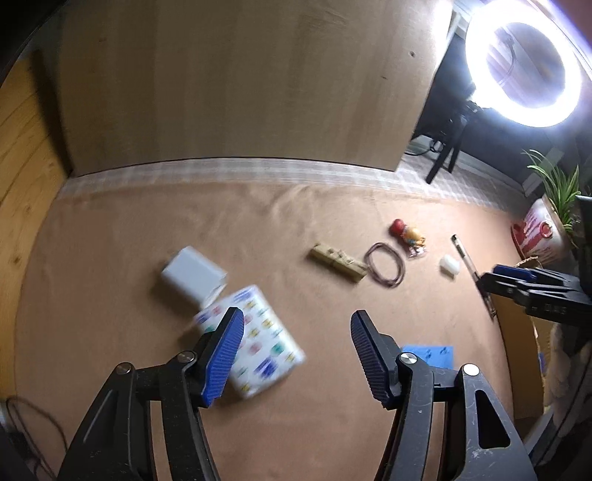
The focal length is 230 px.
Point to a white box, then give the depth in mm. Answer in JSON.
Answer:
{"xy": [192, 276], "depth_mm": 189}

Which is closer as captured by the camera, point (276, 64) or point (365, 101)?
point (276, 64)

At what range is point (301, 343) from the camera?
19.9 centimetres

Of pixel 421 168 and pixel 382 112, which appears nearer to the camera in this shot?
pixel 382 112

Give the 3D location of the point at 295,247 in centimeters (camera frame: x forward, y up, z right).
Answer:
(25.1, 0.4, 0.0)

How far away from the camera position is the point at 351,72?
23.9cm

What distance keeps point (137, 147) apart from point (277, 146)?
0.724ft

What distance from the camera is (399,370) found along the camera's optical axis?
0.223 feet

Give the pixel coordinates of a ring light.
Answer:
(522,63)

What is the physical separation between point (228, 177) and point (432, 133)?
0.426 metres

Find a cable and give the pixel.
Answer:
[22,426]

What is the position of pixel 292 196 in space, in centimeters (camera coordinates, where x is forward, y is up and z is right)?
(29.0, 7.1, -0.4)

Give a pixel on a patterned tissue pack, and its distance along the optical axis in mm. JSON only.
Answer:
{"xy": [259, 344], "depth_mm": 165}

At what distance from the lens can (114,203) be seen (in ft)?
0.766

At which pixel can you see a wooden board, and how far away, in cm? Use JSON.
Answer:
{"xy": [241, 85], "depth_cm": 23.6}

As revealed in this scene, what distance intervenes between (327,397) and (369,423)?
0.054 m

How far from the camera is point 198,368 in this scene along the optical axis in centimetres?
6.7

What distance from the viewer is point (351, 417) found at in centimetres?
16.8

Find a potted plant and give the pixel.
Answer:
[548,218]

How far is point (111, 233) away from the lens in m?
0.213

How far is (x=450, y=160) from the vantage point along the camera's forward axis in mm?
441

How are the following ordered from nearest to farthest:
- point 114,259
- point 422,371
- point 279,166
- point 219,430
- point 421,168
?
1. point 422,371
2. point 219,430
3. point 114,259
4. point 279,166
5. point 421,168

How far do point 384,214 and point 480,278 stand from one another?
7.82 inches
